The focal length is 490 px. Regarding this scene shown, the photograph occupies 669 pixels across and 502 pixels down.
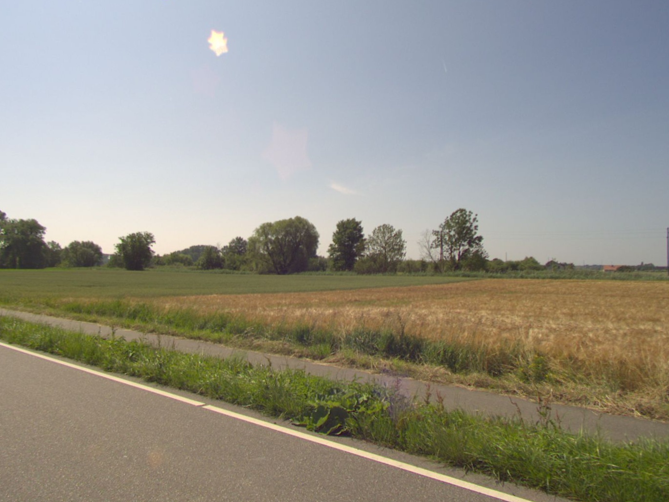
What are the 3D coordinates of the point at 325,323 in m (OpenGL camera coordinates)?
(-0.25, -1.66, -11.58)

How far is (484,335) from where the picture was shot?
10239mm

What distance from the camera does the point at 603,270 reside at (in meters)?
85.1

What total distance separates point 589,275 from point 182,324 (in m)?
75.9

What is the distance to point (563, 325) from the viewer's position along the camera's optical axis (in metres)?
12.2

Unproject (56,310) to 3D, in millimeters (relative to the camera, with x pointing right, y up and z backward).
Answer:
(-10596, -2212, -17543)

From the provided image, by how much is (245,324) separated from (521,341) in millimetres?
6399

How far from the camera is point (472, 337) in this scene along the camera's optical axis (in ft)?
32.0

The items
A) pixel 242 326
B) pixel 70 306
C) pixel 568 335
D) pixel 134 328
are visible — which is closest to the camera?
pixel 568 335

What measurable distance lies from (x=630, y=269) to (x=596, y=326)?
265 feet

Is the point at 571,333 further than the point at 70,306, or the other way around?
the point at 70,306

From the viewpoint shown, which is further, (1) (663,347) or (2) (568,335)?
(2) (568,335)

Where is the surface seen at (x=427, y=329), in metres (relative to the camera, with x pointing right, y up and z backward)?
(1.88, -1.56, -10.30)

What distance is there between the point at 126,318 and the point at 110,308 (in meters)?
1.17

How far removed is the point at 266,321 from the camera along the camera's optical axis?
1221 centimetres

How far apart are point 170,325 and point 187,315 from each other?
0.55 m

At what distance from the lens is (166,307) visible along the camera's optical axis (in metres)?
16.1

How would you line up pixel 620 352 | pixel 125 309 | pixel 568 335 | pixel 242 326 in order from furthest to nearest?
pixel 125 309
pixel 242 326
pixel 568 335
pixel 620 352

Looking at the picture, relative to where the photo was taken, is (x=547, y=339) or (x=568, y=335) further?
(x=568, y=335)

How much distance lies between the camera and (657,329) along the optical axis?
11.2 metres

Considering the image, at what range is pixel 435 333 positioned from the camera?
32.6 ft

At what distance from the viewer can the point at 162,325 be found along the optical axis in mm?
13921

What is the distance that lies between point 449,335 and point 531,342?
1.56m
